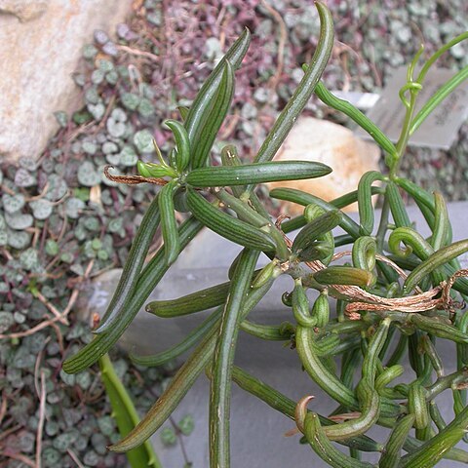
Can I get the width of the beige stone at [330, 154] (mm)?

75mm

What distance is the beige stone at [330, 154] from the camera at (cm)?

72.1cm

